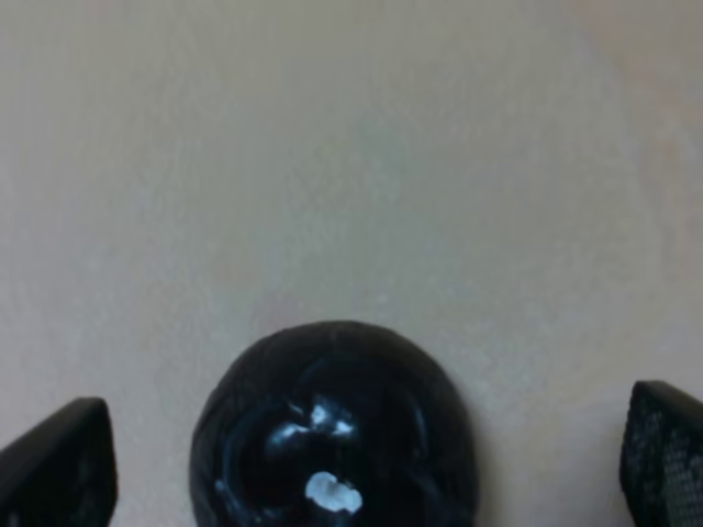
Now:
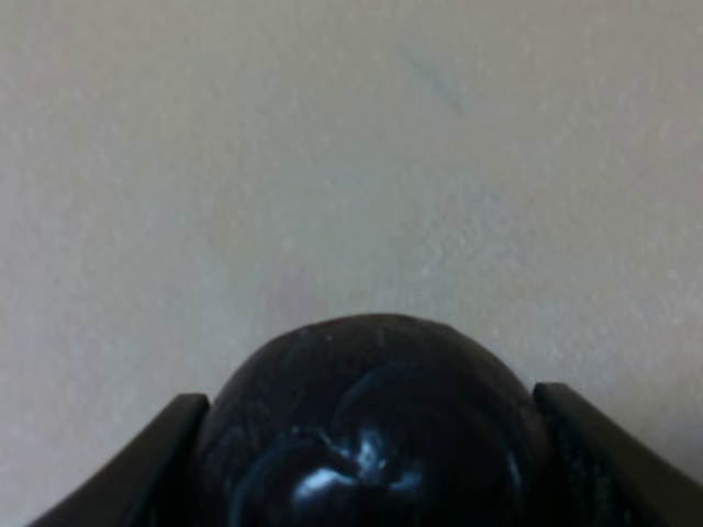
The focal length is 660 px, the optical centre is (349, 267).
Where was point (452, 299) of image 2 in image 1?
[403, 318]
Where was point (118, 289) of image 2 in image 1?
[142, 314]
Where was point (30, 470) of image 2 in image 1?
hidden
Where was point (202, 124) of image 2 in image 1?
[209, 186]
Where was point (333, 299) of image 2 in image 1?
[311, 319]
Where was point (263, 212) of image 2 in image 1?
[256, 252]
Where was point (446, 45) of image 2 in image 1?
[395, 125]
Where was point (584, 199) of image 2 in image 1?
[502, 240]
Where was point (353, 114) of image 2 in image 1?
[325, 177]
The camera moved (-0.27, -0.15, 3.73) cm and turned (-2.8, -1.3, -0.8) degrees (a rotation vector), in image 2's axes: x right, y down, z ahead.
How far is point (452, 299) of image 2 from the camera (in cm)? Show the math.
In image 1: (403, 318)
Lens distortion: small
Corrected for the turn = (403, 318) rotated by (2.8, 1.3, 0.8) degrees = (417, 287)
Shift in x = 417 − 452 = -35 px
Pixels from centre = 417 − 349 = 68 px
Depth = (focal length × move right − pixels from centre × move ahead) ÷ shift = (660 × (-0.27) − 68 × 3.73) ÷ (-35) = (-178.2 − 253.64) ÷ (-35) = -431.84 ÷ (-35) = 12.3 cm
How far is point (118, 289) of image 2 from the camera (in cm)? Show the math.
In image 1: (142, 314)
Lens distortion: small
Corrected for the turn = (142, 314) rotated by (2.8, 1.3, 0.8) degrees = (158, 279)
Shift in x = 158 − 118 = 40 px
Pixels from centre = 158 − 349 = -191 px
Depth = (focal length × move right − pixels from centre × move ahead) ÷ shift = (660 × (-0.27) − (-191) × 3.73) ÷ 40 = (-178.2 − (-712.43)) ÷ 40 = 534.23 ÷ 40 = 13.4 cm
